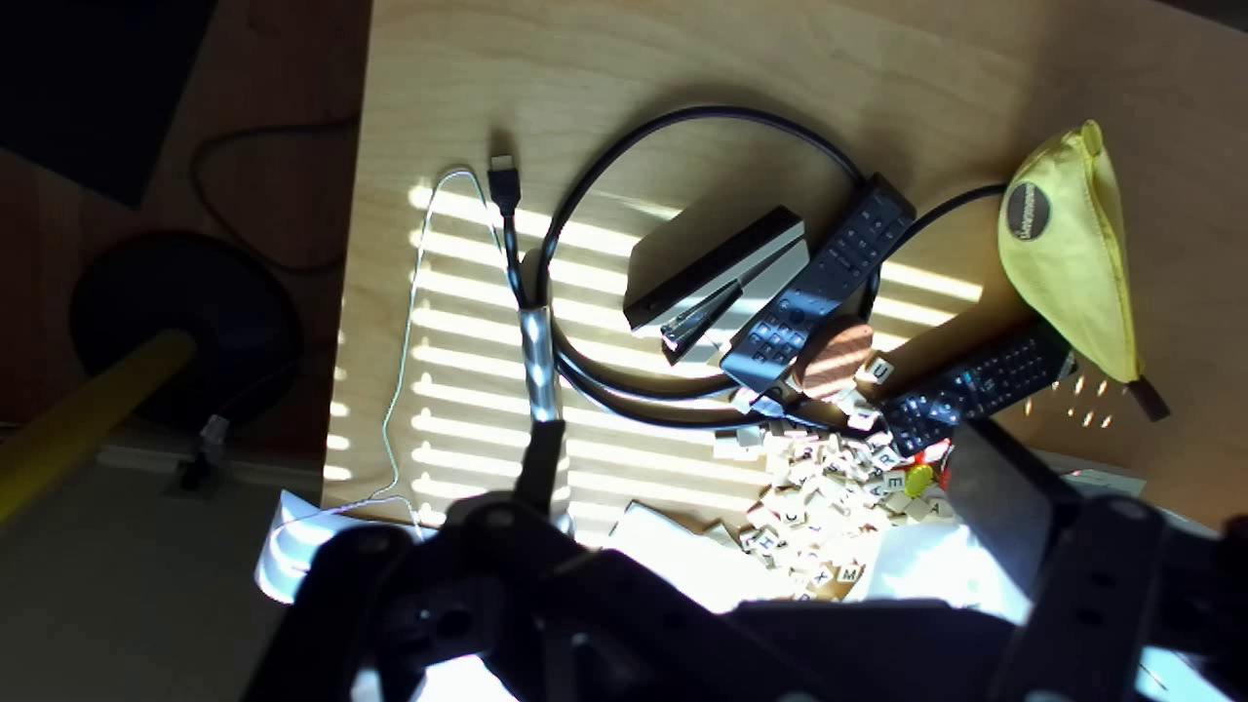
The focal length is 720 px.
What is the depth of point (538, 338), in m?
0.508
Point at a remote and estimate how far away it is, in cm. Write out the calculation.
Pixel: (768, 342)
Edge pixels: (737, 380), (898, 194)
Size in pixels = sqrt((898 - 737)^2 + (380 - 194)^2) = 246 px
True size: about 17.6 cm
Distance from the camera = focal length * true size / size in pixels = 720 * 17.6 / 246 = 51.5 cm
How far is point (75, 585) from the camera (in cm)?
95.3
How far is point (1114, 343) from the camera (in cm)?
53.1
